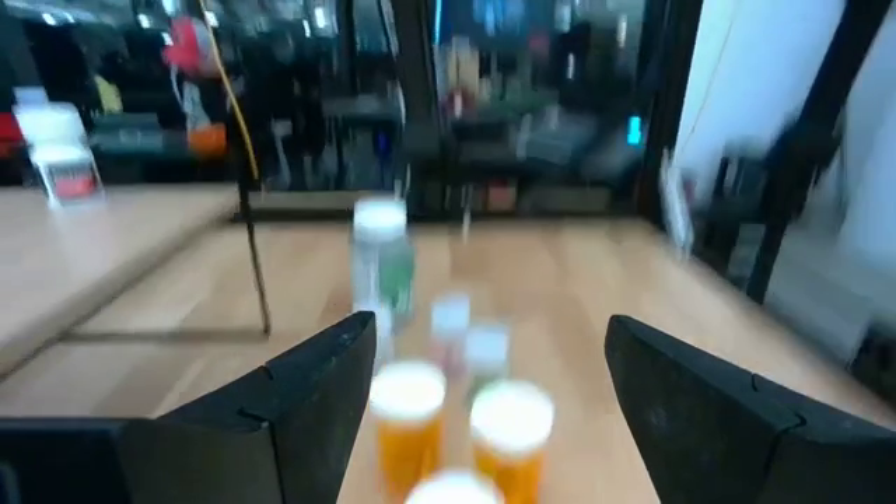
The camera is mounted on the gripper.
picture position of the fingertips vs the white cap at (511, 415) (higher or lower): higher
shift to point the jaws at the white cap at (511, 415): 2 cm right / 11 cm down
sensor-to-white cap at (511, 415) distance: 24 cm
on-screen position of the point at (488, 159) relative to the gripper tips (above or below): above
